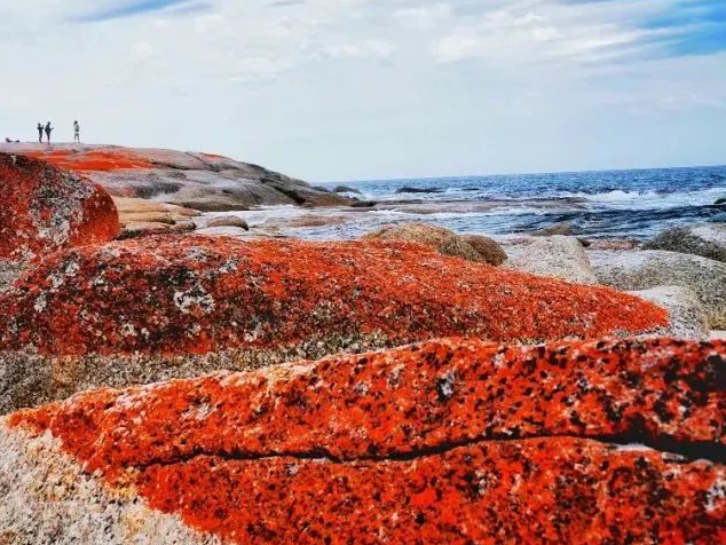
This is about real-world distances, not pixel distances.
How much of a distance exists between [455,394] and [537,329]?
2.68 m

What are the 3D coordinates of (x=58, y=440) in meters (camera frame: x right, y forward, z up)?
(-1.25, 3.00, -0.69)

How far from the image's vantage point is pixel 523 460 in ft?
6.89

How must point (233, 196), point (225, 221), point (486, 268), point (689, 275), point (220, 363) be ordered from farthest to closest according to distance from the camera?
1. point (233, 196)
2. point (225, 221)
3. point (689, 275)
4. point (486, 268)
5. point (220, 363)

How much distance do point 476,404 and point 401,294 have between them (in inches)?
97.3

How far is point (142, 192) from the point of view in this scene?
44025mm

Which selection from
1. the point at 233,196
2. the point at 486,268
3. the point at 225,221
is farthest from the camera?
the point at 233,196

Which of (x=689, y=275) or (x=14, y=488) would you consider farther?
(x=689, y=275)

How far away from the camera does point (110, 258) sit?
14.7 feet

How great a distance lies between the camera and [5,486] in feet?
9.98

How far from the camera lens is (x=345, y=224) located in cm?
3120

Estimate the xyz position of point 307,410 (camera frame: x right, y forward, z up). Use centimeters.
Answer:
(-19, 254, -46)

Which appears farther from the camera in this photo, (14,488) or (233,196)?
(233,196)

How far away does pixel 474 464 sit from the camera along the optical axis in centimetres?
216

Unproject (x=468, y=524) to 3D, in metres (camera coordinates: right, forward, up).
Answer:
(0.27, 2.08, -0.67)

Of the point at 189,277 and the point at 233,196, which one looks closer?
the point at 189,277

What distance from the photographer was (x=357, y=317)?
453 cm

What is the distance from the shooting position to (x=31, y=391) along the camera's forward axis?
4299 millimetres

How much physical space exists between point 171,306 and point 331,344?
0.96m

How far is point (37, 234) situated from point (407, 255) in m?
5.46

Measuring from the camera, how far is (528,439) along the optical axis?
7.02ft

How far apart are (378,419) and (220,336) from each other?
2086 mm

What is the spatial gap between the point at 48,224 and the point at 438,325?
20.8 ft
